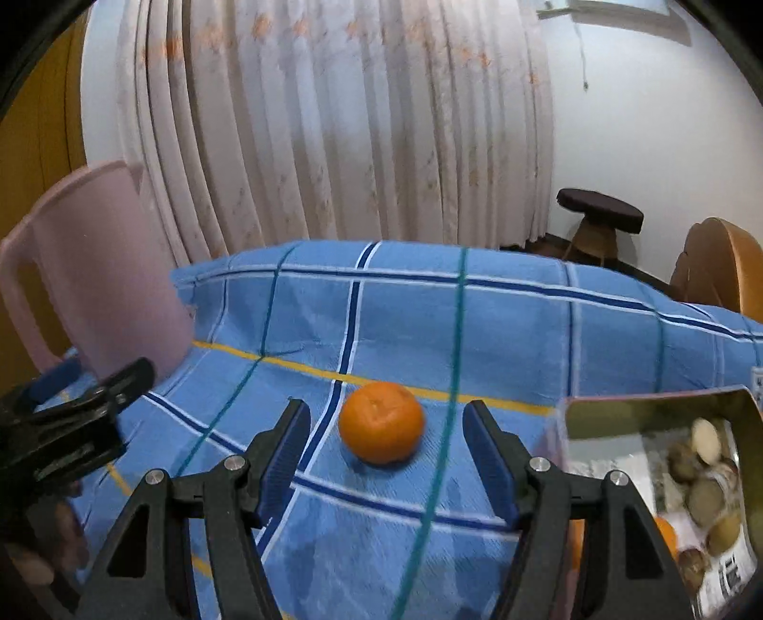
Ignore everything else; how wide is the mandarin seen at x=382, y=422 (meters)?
0.046 m
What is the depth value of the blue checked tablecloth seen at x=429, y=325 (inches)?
7.8 in
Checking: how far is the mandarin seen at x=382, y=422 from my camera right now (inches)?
5.6 in
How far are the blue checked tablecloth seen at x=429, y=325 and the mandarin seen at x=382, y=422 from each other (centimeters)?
8.0 cm
